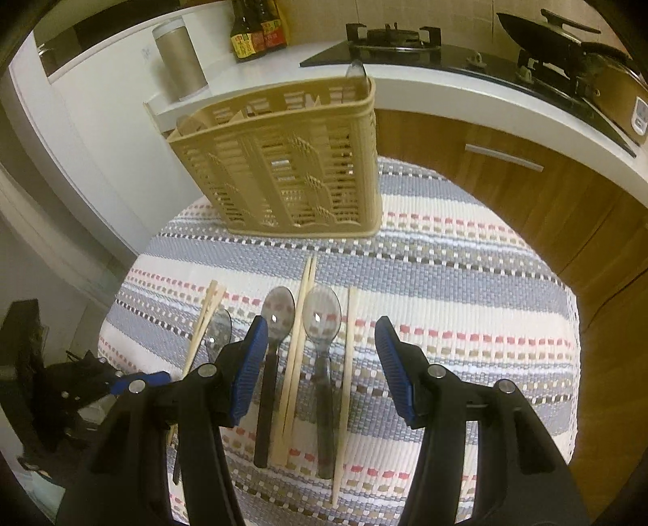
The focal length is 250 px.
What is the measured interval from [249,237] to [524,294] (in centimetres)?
31.1

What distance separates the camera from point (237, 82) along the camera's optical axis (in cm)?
36.1

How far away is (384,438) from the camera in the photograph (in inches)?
6.16

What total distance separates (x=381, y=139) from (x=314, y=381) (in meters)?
0.34

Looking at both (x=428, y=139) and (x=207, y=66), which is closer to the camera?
(x=428, y=139)

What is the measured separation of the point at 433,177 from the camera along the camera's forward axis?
280mm

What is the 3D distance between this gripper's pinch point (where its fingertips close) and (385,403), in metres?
0.10

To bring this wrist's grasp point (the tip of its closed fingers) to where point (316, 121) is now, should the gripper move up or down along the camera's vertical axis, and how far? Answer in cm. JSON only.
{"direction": "up", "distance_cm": 13.1}

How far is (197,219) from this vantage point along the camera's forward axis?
33.1 centimetres

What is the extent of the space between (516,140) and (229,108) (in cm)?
38.6

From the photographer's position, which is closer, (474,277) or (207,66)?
(474,277)

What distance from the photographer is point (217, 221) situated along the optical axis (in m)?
0.32

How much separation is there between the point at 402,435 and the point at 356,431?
1.47 inches

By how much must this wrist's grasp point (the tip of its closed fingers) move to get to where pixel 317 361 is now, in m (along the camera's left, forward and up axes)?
(0.006, 0.071, -0.047)

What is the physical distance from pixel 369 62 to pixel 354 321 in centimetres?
39.4

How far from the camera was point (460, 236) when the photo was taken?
233mm

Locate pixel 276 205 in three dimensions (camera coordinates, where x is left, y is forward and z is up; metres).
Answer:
(0.044, 0.233, 0.056)

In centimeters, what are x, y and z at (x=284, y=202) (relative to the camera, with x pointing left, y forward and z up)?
(3.6, 22.7, 5.7)

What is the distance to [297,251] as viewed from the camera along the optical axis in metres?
0.26

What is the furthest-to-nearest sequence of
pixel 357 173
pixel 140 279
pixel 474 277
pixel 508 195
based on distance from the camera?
pixel 508 195, pixel 140 279, pixel 474 277, pixel 357 173

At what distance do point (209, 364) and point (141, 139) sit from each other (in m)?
0.58

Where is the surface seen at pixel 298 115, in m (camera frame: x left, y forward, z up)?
(0.016, 0.144, 0.098)

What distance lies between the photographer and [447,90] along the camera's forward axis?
23.5cm

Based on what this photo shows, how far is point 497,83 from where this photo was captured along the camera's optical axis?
0.24 m

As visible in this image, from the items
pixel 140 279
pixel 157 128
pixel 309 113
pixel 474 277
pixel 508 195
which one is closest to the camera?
pixel 309 113

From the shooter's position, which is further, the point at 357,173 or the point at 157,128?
the point at 157,128

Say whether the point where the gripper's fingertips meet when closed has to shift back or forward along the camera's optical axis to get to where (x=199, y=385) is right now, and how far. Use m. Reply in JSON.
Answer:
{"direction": "back", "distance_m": 0.062}
